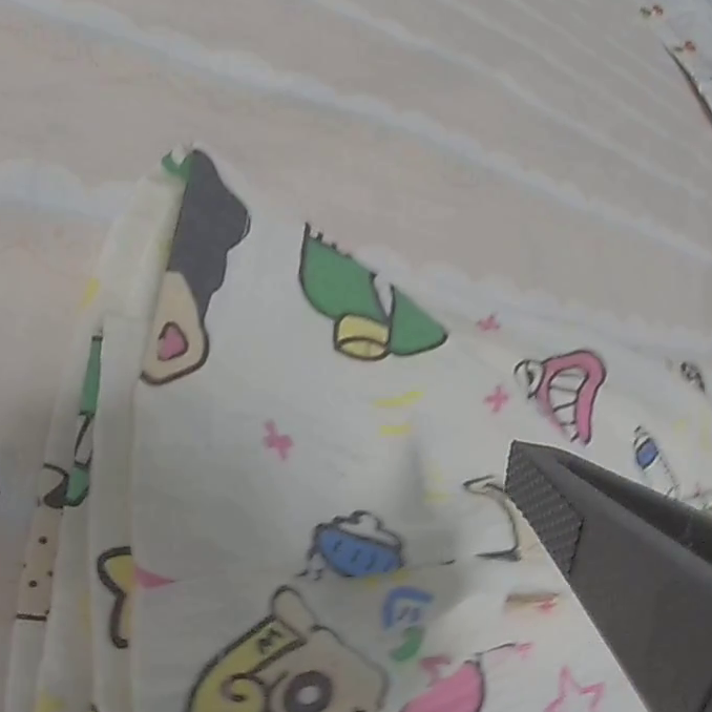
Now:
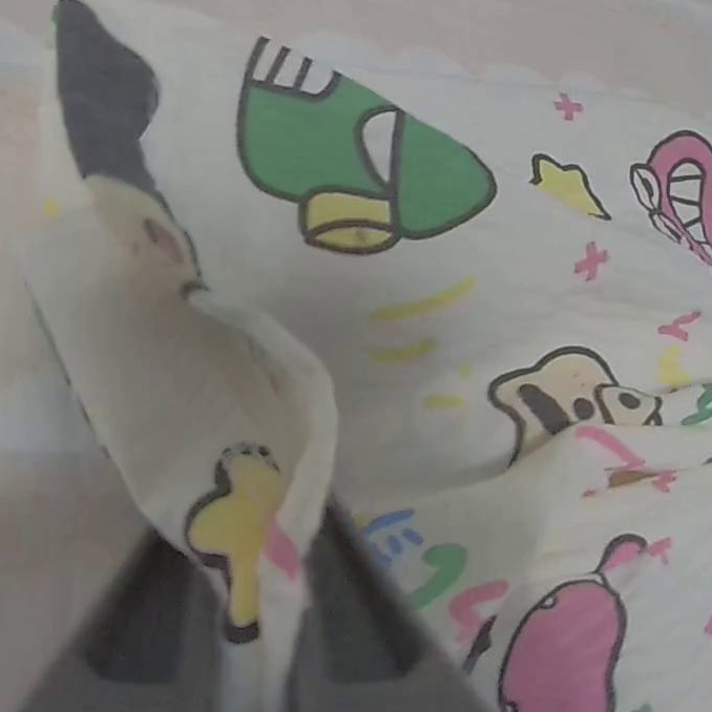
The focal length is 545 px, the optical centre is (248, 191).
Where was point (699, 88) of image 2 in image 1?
[597, 288]
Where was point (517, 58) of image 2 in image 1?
[449, 257]
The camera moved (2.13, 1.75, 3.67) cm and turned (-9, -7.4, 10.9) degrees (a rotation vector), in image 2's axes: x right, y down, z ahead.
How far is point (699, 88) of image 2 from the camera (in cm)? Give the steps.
Match in image 1: (597, 288)
Lens distortion: too large to triangulate
Depth ~ 17.9 cm
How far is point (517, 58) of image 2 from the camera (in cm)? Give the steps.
Match in image 1: (449, 257)
Lens distortion: too large to triangulate
Depth ~ 15.0 cm
